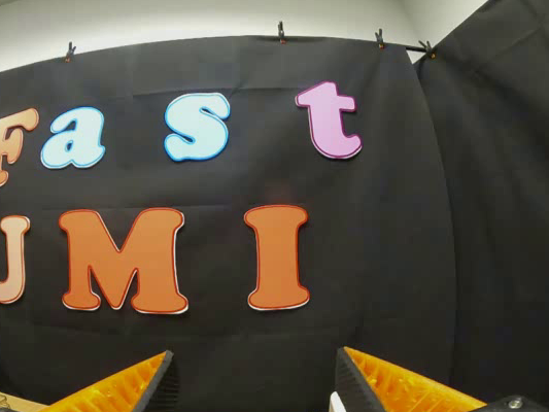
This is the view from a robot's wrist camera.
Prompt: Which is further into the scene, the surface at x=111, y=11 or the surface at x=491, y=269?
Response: the surface at x=111, y=11

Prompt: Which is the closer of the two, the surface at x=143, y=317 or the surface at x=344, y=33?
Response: the surface at x=143, y=317

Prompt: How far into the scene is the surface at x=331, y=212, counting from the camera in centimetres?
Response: ~86.7 centimeters

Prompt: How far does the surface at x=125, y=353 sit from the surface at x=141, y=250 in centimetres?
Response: ~31.6 centimeters

